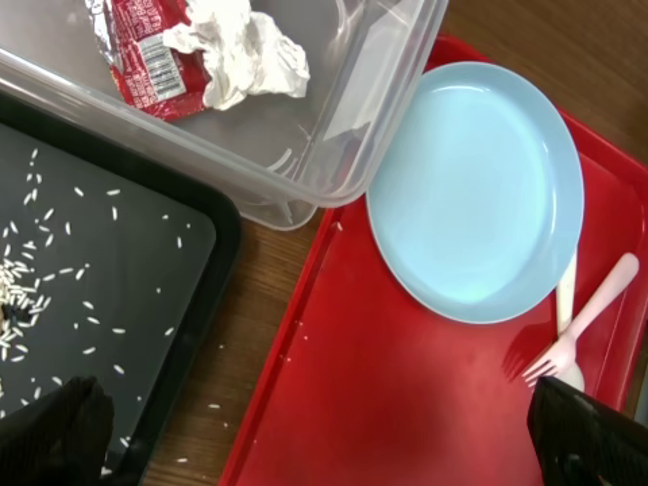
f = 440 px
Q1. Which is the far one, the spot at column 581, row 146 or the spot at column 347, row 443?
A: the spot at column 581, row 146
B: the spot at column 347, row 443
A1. A

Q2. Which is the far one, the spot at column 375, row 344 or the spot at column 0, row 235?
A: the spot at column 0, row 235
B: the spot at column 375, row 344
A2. B

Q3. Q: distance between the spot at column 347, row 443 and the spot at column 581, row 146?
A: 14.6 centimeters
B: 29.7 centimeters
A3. B

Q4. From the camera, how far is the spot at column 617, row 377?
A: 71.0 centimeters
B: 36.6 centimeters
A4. B

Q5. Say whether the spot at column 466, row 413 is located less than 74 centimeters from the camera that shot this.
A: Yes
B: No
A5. A

